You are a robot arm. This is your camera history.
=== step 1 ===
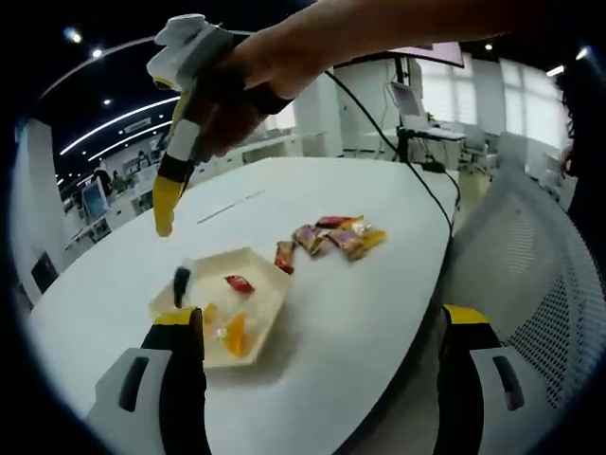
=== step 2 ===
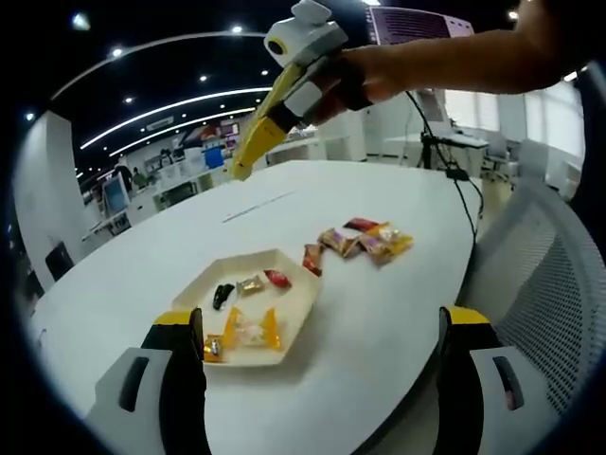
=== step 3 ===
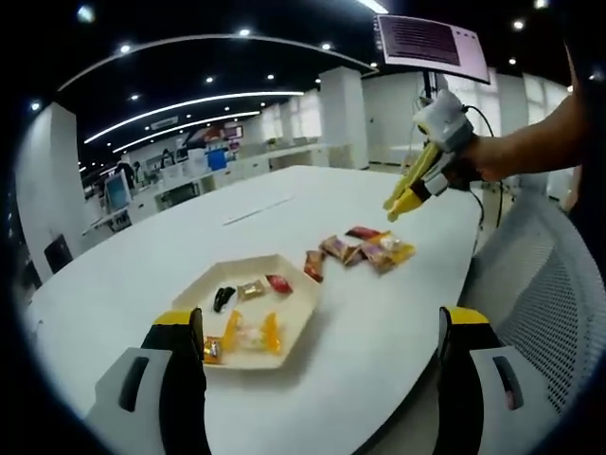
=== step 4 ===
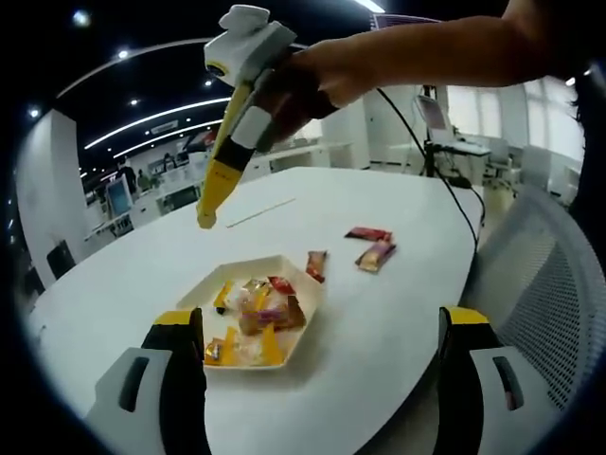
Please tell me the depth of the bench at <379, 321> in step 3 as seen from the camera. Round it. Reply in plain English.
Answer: The range from the camera to the bench at <379, 321> in step 3 is 22 cm.
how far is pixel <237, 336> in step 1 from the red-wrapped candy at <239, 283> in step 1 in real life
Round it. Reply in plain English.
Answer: Straight-line distance, the red-wrapped candy at <239, 283> in step 1 to pixel <237, 336> in step 1: 8 cm.
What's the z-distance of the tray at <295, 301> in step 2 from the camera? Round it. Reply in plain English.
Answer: The image puts the tray at <295, 301> in step 2 at a depth of 25 cm.
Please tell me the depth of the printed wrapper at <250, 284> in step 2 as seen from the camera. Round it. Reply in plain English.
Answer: The distance from the camera to the printed wrapper at <250, 284> in step 2 is 28 cm.
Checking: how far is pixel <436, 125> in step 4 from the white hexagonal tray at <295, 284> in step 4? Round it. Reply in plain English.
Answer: The 3D distance between pixel <436, 125> in step 4 and the white hexagonal tray at <295, 284> in step 4 comes to 99 cm.
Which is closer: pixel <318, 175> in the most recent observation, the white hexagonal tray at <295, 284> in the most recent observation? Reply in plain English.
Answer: Depth-wise, of pixel <318, 175> in the most recent observation and the white hexagonal tray at <295, 284> in the most recent observation, the nearer is the white hexagonal tray at <295, 284> in the most recent observation.
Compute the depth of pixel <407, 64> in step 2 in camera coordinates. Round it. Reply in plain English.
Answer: Looking through the camera, pixel <407, 64> in step 2 is about 14 cm away.
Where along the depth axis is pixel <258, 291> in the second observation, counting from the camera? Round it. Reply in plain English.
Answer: Pixel <258, 291> in the second observation sits 27 cm from the camera.
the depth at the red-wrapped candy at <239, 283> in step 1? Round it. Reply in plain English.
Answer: In camera coordinates, the red-wrapped candy at <239, 283> in step 1 has a depth of 25 cm.
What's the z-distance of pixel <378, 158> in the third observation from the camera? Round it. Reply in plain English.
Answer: Pixel <378, 158> in the third observation lies at roughly 475 cm from the camera.
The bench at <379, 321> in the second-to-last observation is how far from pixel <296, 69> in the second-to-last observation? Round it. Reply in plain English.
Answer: Between pixel <296, 69> in the second-to-last observation and the bench at <379, 321> in the second-to-last observation, the distance is 536 cm.
